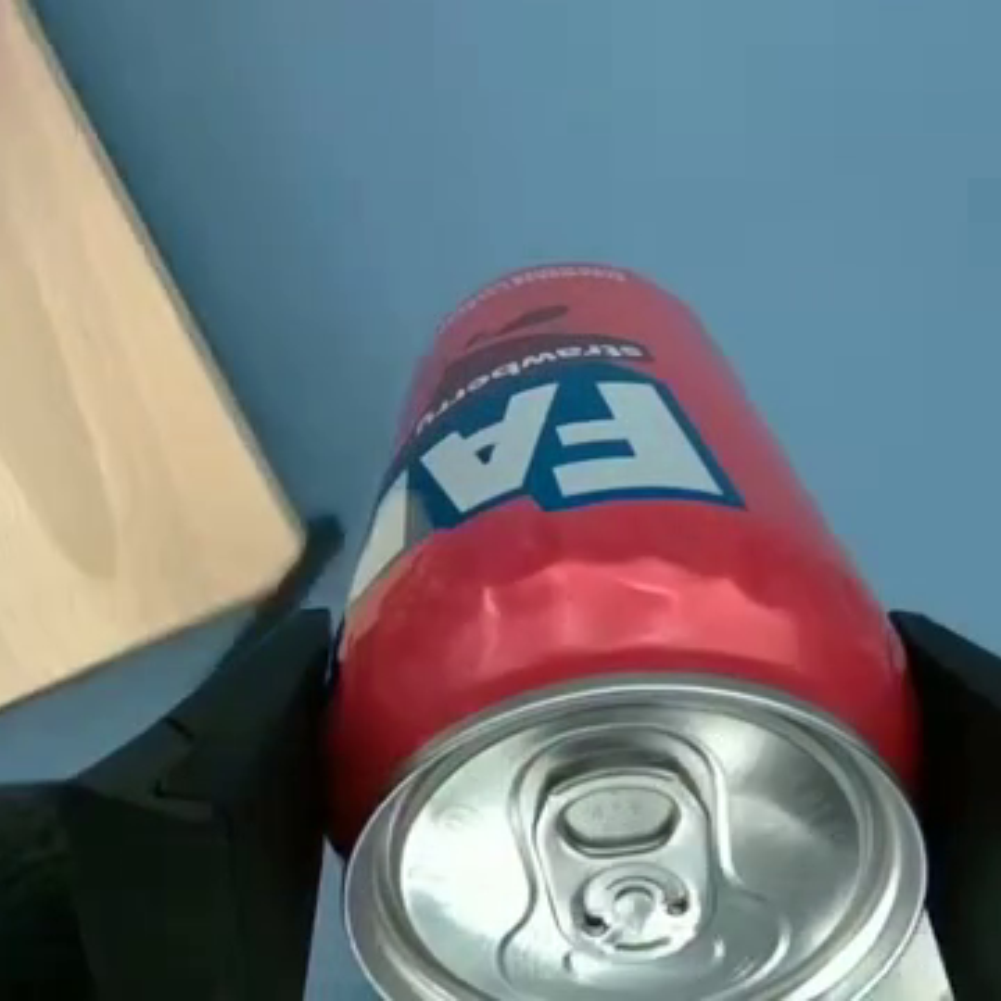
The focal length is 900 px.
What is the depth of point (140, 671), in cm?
33.7
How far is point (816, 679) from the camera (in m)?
0.077
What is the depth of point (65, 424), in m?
0.271
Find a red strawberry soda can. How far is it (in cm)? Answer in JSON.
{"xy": [624, 718], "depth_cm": 7.5}
